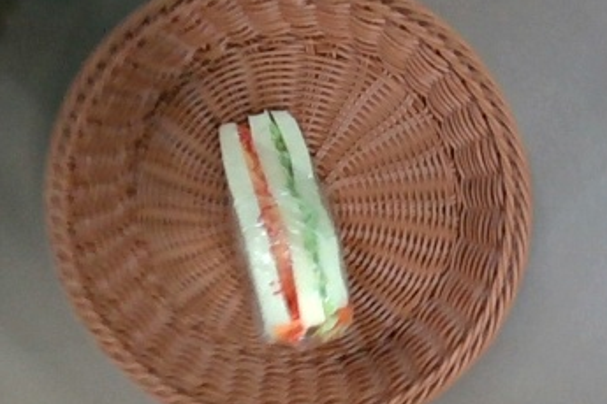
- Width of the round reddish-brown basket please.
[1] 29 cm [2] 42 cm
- [1] 29 cm
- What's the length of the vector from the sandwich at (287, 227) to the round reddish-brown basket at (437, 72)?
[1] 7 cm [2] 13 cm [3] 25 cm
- [2] 13 cm
